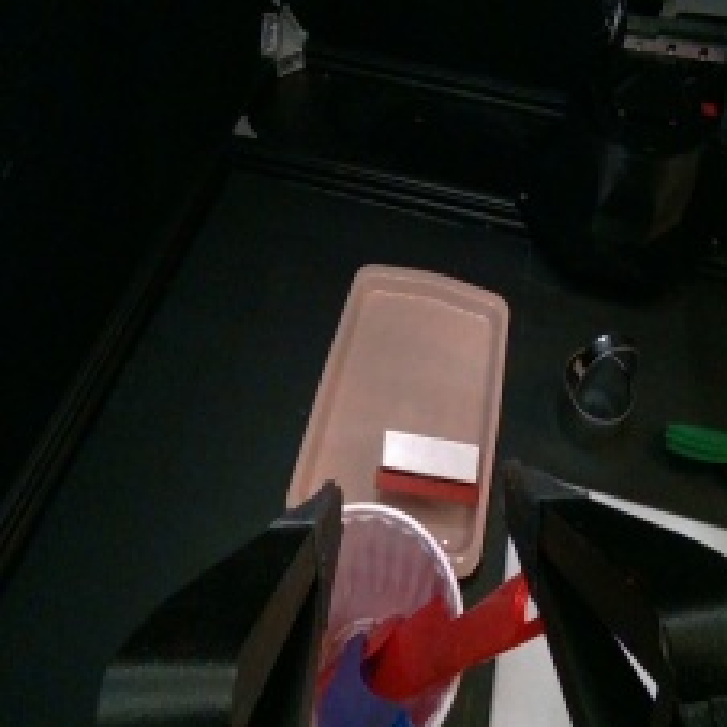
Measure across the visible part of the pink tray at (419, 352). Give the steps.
Physical span ≈ 14.7 cm
Opposite edges: (318, 387), (494, 438)
Span in pixels = √((494 − 318)² + (438 − 387)²) = 183 px
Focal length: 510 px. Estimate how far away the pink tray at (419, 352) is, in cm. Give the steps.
Depth = focal length × physical span ÷ span in pixels = 510 × 14.7 ÷ 183 = 41.0 cm
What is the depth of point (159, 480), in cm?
38.9
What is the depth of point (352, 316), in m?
0.451
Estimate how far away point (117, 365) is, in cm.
42.9
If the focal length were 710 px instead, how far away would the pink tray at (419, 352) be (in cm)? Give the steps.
Depth = focal length × physical span ÷ span in pixels = 710 × 14.7 ÷ 183 = 57.0 cm
